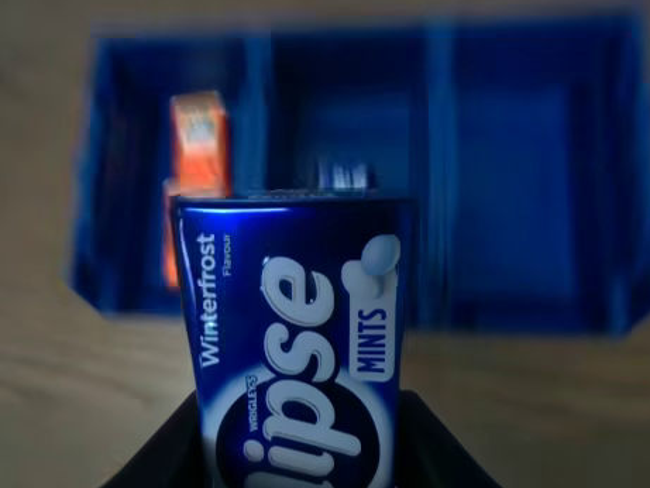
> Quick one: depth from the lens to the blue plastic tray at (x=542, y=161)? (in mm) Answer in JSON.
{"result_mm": 296}
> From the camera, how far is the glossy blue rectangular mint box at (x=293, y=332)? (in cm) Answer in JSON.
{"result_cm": 6.6}
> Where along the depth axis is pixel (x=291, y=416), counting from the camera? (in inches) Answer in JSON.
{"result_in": 2.7}
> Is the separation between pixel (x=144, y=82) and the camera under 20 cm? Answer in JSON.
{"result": false}
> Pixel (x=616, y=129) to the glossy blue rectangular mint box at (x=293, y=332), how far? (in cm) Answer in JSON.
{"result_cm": 24.6}
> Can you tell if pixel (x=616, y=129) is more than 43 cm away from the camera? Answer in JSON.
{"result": false}
